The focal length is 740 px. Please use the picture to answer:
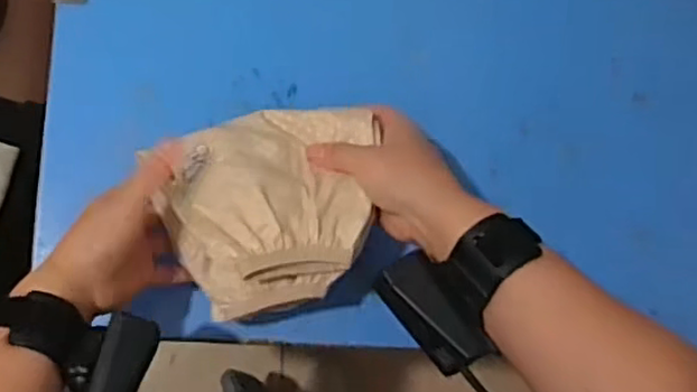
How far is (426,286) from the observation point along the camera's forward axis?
44.3 centimetres

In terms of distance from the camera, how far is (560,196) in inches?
25.76

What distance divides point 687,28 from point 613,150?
0.397ft

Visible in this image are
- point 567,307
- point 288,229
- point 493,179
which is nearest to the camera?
point 567,307

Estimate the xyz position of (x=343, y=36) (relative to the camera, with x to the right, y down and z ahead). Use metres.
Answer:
(-0.006, -0.137, 0.638)

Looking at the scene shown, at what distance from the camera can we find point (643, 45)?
672mm

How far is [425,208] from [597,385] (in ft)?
0.451

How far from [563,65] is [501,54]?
53 mm

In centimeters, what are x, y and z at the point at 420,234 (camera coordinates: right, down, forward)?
(4.4, 2.4, 47.8)

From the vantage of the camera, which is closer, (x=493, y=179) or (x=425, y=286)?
(x=425, y=286)

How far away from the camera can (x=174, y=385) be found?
1.286 m

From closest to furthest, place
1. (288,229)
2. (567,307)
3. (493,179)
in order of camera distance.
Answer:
(567,307)
(288,229)
(493,179)

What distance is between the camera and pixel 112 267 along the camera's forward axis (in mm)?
449

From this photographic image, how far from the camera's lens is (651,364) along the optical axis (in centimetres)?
38.8

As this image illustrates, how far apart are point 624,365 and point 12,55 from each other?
85.4cm

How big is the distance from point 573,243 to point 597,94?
12.9cm

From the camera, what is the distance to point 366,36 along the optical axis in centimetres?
64.2

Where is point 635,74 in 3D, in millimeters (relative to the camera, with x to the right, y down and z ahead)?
(238, -103, 669)

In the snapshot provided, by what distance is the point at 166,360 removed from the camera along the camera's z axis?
50.74 inches

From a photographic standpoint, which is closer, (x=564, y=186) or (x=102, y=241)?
(x=102, y=241)

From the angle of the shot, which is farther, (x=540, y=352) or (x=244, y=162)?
(x=244, y=162)

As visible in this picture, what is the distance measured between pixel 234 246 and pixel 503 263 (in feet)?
0.550

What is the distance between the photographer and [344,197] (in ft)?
1.653
